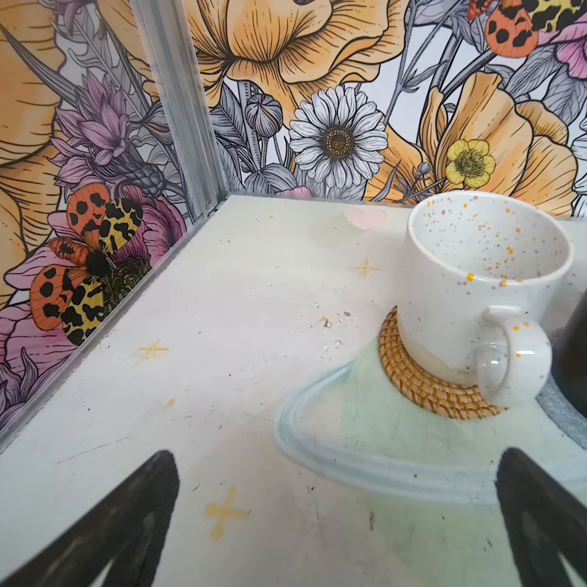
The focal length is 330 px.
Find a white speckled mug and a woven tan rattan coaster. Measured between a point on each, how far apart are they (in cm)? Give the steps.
White speckled mug: pixel (485, 249), depth ≈ 23.5 cm
Woven tan rattan coaster: pixel (453, 400), depth ≈ 21.6 cm
Offset in the image plane ≈ 9.9 cm
Depth offset = 23.5 - 21.6 = 1.9 cm
Distance = √(offset in the image plane² + depth offset²) = √(9.9² + 1.9²) = 10.1 cm
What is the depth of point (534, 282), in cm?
15.6
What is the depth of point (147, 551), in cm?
8.2
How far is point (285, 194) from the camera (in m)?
0.493
